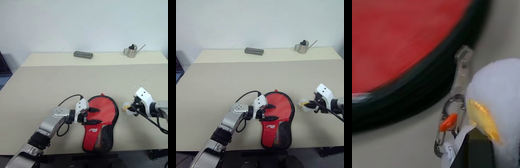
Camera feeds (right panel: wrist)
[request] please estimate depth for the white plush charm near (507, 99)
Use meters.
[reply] 0.073 meters
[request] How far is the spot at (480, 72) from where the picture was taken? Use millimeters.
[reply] 88 millimeters
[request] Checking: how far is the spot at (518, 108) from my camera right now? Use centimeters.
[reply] 7.2 centimeters
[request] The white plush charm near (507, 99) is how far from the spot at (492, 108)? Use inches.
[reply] 0.2 inches
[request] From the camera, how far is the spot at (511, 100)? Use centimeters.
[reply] 7.3 centimeters
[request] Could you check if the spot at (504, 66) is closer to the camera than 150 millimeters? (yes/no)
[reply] yes
